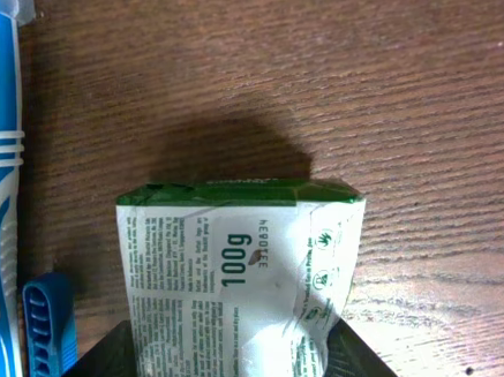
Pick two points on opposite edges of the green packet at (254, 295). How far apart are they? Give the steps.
Physical size: about 4.7 cm
Opposite edges: (127, 295), (348, 295)
Size in pixels = 348 - 127 = 221 px
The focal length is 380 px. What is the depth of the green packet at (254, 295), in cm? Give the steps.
Depth = focal length * physical size / size in pixels = 380 * 4.7 / 221 = 8.1 cm
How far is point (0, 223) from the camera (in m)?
0.094
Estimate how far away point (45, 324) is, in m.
0.102
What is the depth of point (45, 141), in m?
0.101
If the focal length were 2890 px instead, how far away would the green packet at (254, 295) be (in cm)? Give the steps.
Depth = focal length * physical size / size in pixels = 2890 * 4.7 / 221 = 61.5 cm
